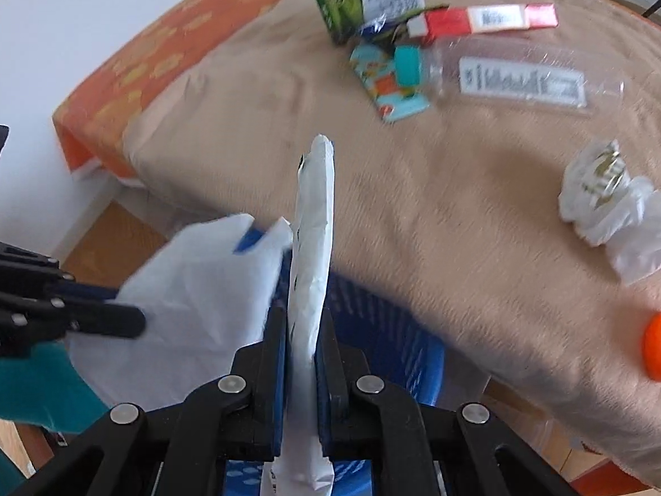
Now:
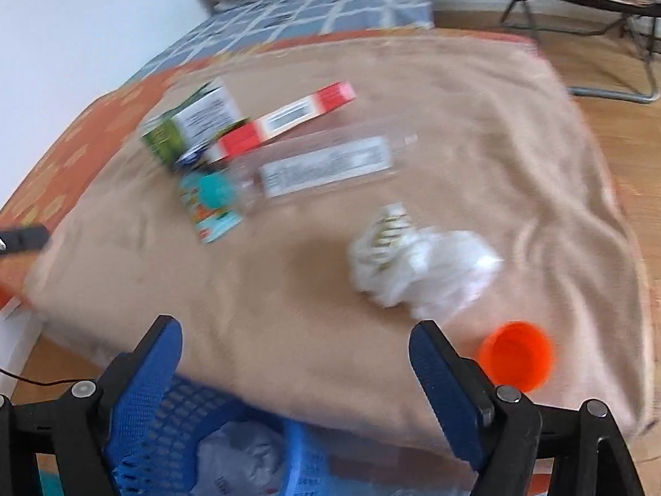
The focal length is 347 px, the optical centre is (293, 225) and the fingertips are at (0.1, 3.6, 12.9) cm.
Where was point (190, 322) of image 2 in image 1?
[361, 203]
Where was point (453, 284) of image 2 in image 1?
out of view
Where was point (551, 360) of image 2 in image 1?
out of view
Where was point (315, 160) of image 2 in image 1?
[514, 72]
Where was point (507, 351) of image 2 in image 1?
out of view
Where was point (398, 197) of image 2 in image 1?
[597, 138]
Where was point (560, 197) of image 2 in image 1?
out of view
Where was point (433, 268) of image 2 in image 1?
[648, 218]
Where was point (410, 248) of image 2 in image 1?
[631, 190]
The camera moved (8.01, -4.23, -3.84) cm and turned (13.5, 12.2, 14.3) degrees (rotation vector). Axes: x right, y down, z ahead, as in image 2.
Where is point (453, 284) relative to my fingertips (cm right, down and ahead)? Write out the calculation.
In image 1: out of view, so can't triangulate
Estimated depth: about 18.3 cm
Right of the camera: about 9.2 cm
Down from the camera: about 3.4 cm
From the fingertips = (right, down, depth) - fingertips = (9.2, 3.4, 18.3) - (0.1, 3.6, 12.9) = (9.1, -0.2, 5.4) cm
Is that point where the fingertips would close? no
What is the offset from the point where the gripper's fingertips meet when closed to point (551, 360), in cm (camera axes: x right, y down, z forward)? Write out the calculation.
In image 1: out of view, so can't triangulate
Estimated depth: about 15.0 cm
Right of the camera: about 15.2 cm
Down from the camera: about 7.9 cm
From the fingertips = (right, down, depth) - fingertips = (15.2, 7.9, 15.0) - (0.1, 3.6, 12.9) = (15.1, 4.3, 2.1) cm
Is that point where the fingertips would close? no
